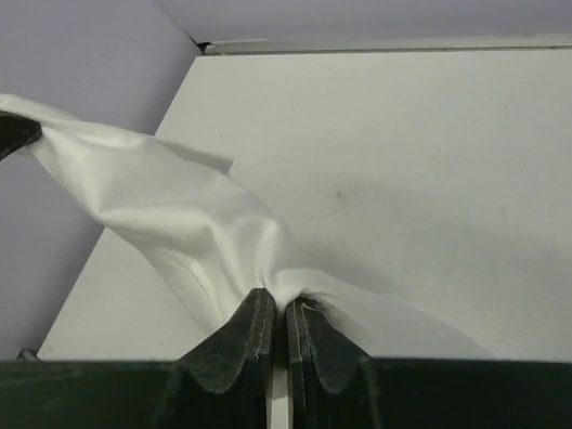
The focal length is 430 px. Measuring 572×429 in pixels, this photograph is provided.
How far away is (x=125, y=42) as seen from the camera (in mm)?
861

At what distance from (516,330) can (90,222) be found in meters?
0.793

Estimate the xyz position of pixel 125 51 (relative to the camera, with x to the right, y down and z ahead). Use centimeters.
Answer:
(-32.7, -33.1, 86.5)

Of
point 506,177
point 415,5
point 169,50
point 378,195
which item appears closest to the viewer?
point 506,177

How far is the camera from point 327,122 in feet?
2.231

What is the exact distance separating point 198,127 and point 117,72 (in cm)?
20.9

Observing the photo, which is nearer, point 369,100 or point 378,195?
point 378,195

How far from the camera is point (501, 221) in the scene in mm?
487

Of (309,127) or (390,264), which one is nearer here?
(390,264)

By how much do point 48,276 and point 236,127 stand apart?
480 mm

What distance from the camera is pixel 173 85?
976mm

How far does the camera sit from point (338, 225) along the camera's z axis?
58.9cm

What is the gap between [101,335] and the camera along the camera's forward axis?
725 mm

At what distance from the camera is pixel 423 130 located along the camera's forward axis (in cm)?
58.9

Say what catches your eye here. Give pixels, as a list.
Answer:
- cloth (178, 213)

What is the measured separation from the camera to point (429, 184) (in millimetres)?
550

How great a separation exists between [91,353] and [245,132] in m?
0.466

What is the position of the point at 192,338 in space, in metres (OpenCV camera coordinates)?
(-0.139, 0.185, 0.629)
